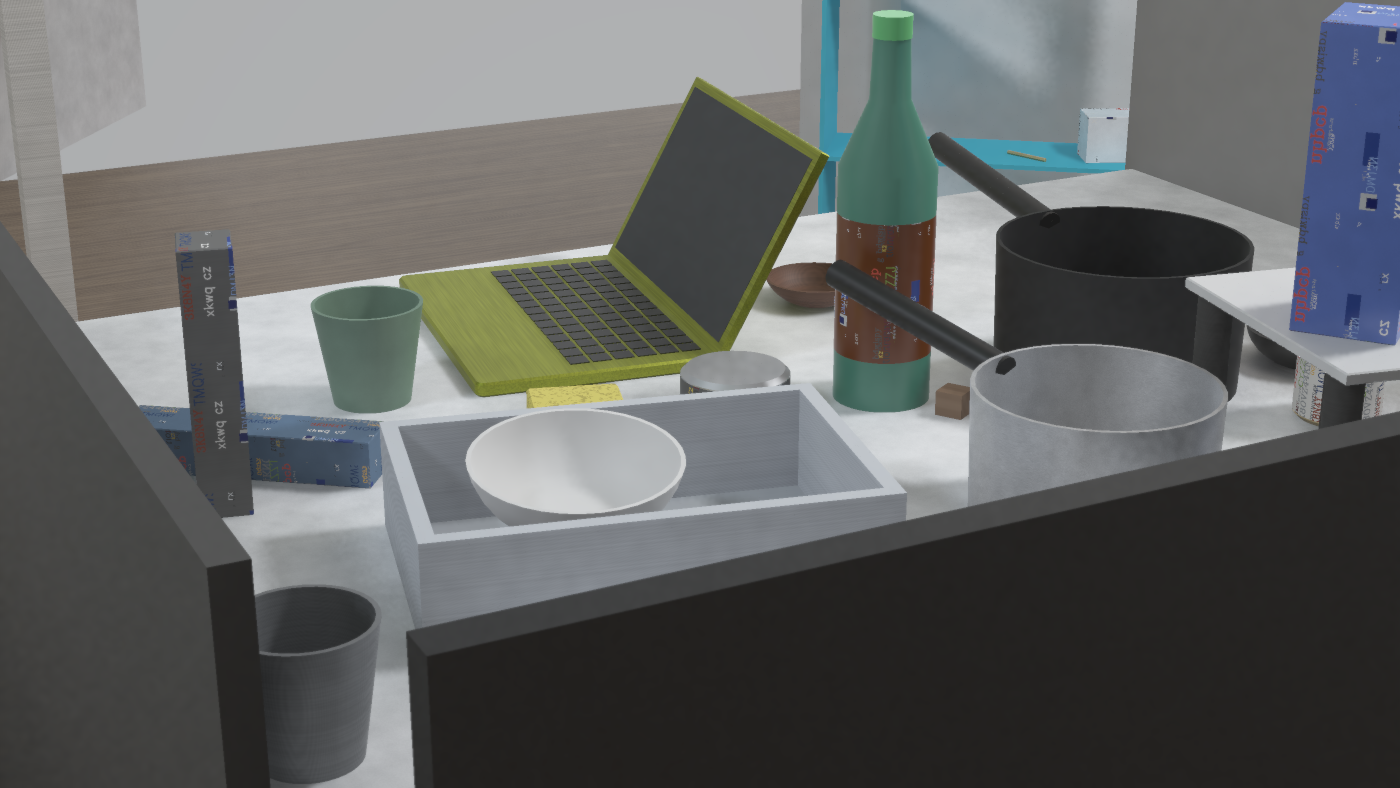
Operator: checking depth order, the block at (x=952, y=401) or the laptop at (x=651, y=272) nearer the camera? Return JSON.
Robot: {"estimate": "block"}
Operator: Please report the distance between the lens and the box at (x=214, y=369). Measure in cm. Return JSON.
Robot: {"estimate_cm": 140}
Operator: I need to know which is nearer the camera, the point at (x=584, y=309) or the pot at (x=1059, y=399). Return JSON.
Robot: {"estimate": "pot at (x=1059, y=399)"}
Operator: From this vantage point, how far off is the point at (x=405, y=651), in cm? Return JSON.
Robot: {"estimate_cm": 126}
Operator: Let me know the depth of the point at (x=916, y=237). Measure in cm. Return JSON.
Robot: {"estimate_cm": 158}
Operator: How much distance lies between the point at (x=347, y=431) and the point at (x=1062, y=294), point to point, in cm? Return JSON.
Robot: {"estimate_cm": 54}
Operator: Distance, the pot at (x=1059, y=399) to the laptop at (x=651, y=272), in cm? Return JSON.
Robot: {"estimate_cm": 50}
